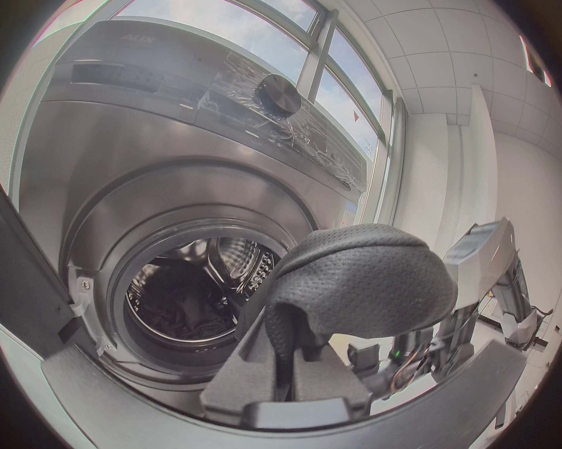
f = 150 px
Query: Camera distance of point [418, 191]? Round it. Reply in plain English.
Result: That's 164 centimetres.
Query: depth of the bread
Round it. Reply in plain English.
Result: I can't find the bread in this picture.
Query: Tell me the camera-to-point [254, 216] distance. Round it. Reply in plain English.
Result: I'd estimate 21 centimetres.
